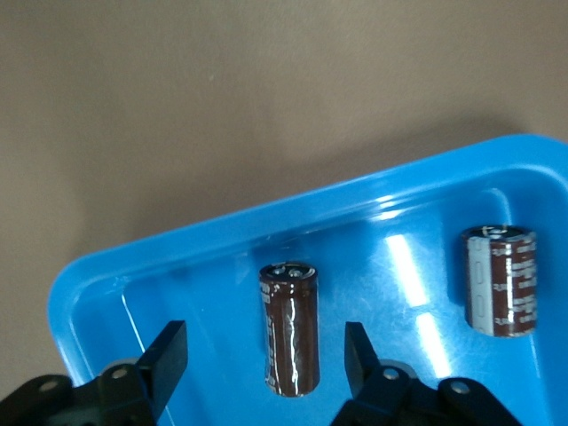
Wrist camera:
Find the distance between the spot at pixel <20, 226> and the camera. 20.0 cm
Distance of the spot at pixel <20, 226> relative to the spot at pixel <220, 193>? 12.3 cm
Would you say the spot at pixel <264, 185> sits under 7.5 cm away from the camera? no
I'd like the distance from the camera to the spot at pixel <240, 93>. 17.4 cm
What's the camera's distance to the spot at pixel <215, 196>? 18.5 cm
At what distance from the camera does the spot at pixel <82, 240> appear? 19.8 cm
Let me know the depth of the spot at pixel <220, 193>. 18.5 cm
